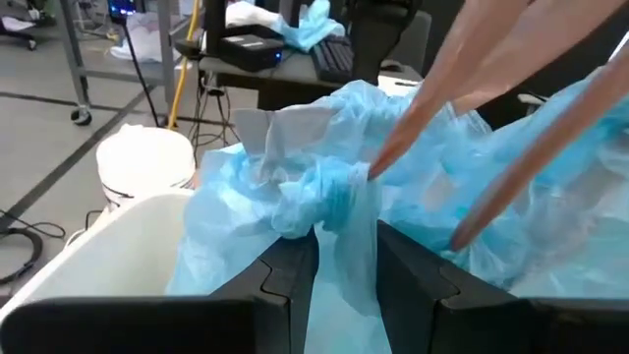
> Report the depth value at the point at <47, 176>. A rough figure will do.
176 centimetres
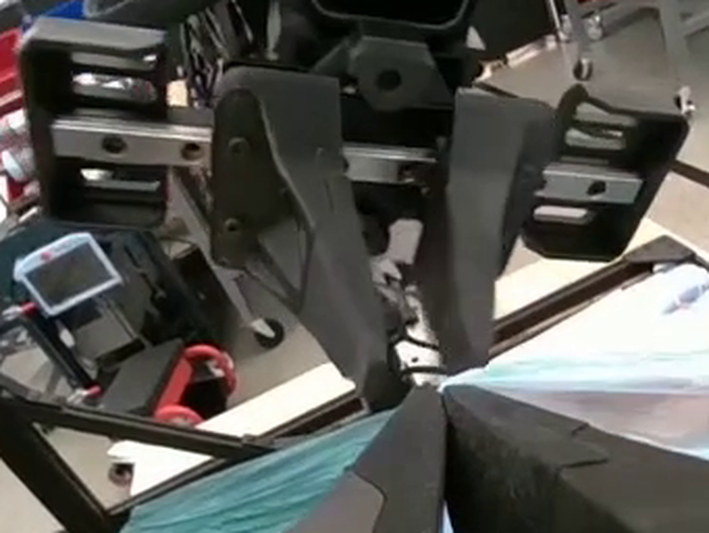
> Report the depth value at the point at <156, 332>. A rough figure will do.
277 centimetres
